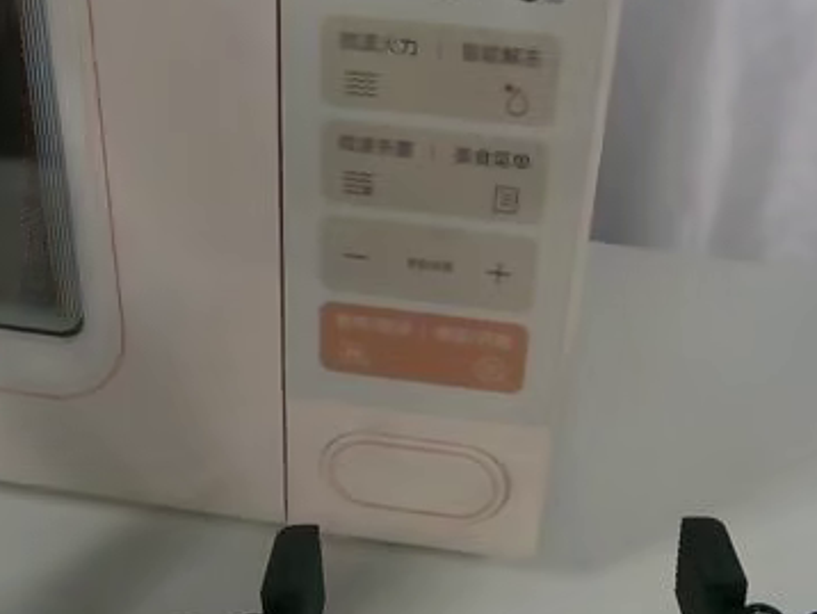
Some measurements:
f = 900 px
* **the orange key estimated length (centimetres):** 5.9
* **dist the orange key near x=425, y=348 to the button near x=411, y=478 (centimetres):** 4.8
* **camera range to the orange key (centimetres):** 25.2
